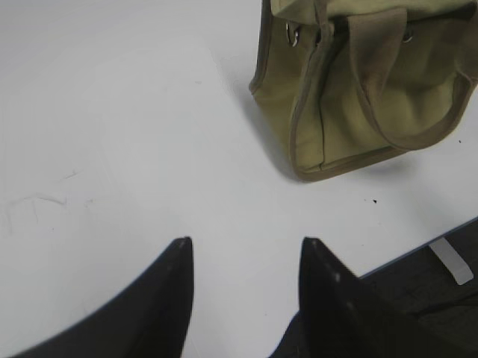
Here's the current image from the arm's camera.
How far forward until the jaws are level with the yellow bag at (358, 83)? 0.220 m
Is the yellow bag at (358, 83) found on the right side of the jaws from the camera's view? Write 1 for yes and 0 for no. 1
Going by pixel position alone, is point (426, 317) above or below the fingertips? below
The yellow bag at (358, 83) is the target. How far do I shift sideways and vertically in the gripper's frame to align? right 0.098 m, up 0.030 m
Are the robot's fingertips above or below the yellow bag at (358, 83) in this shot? below
